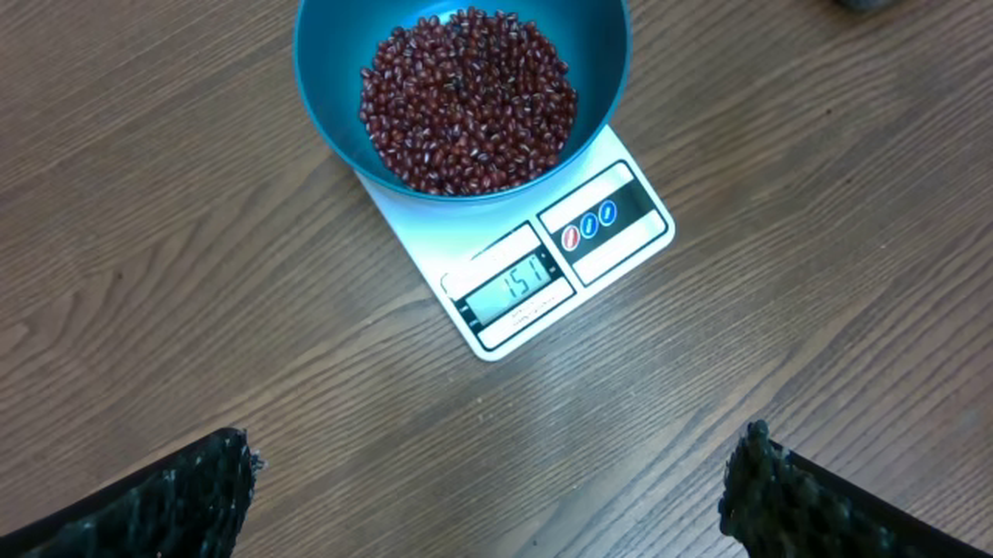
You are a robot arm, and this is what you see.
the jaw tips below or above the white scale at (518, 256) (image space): Below.
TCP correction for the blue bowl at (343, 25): Left 8.6 cm / up 7.7 cm.
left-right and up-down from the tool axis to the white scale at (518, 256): Right 1.3 cm / down 5.3 cm.
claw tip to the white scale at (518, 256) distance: 22.6 cm.
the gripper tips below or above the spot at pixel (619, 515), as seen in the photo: Above.
